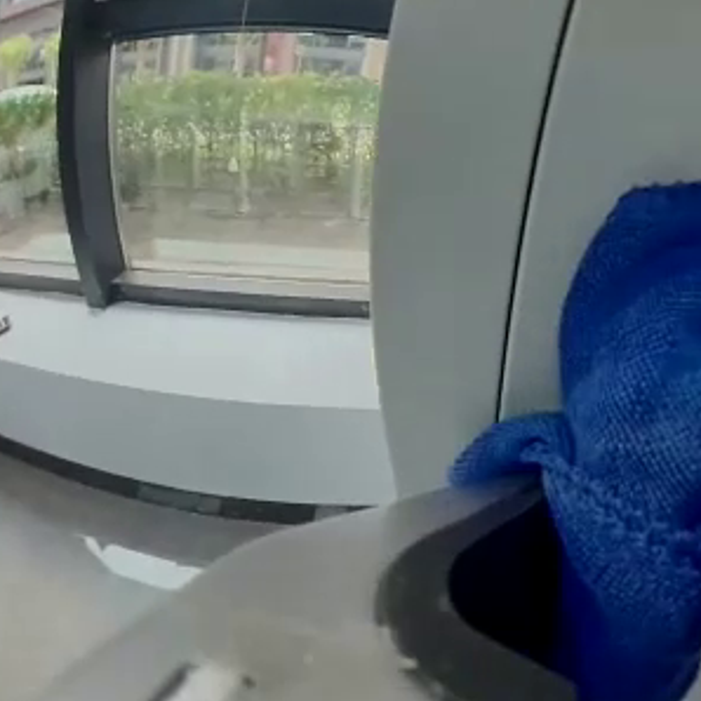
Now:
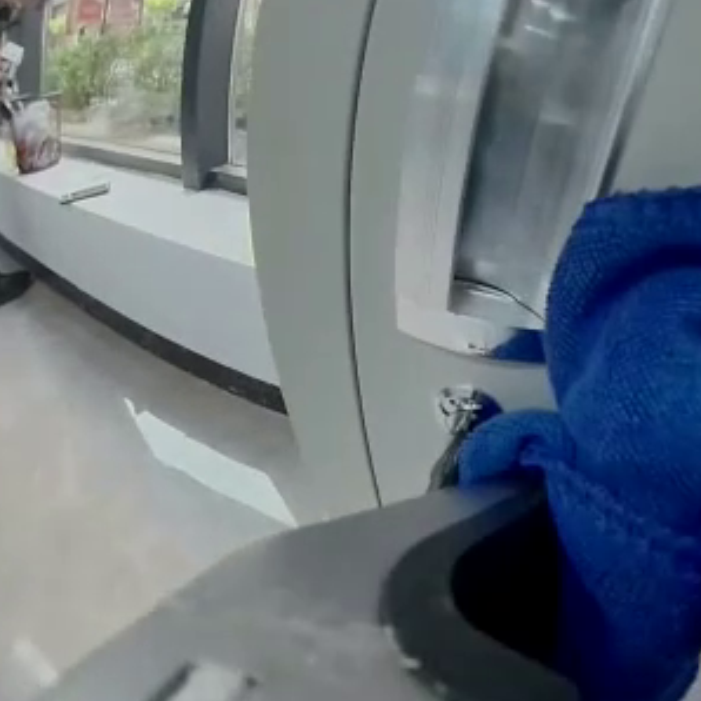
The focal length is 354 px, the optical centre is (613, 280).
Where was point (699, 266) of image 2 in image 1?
moved
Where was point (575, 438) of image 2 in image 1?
on the gripper
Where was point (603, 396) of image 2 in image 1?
on the gripper
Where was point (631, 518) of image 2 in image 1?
on the gripper
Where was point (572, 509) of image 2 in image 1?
on the gripper
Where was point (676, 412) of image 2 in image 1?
moved
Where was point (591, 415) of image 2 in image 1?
on the gripper
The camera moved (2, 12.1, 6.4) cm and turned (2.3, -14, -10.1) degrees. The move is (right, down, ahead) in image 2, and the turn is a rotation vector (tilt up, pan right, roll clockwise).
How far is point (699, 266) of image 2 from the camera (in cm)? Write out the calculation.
Same point in image 1: it moved, so can't triangulate
Estimated depth ≈ 7.8 cm
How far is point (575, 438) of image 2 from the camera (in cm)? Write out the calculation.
Same point in image 1: it moves with the camera, so can't triangulate
Estimated depth ≈ 7.9 cm
